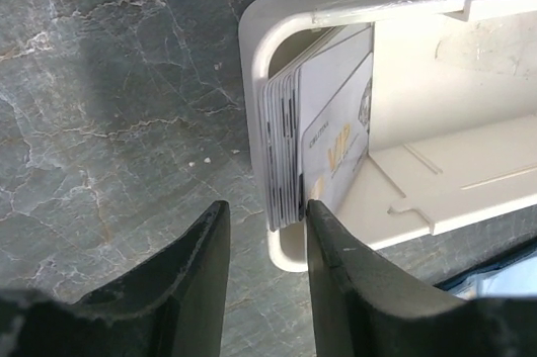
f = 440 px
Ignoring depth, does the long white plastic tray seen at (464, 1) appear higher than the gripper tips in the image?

Yes

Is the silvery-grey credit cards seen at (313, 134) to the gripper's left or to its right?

Right

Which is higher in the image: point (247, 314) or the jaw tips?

The jaw tips

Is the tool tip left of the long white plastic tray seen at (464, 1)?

Yes

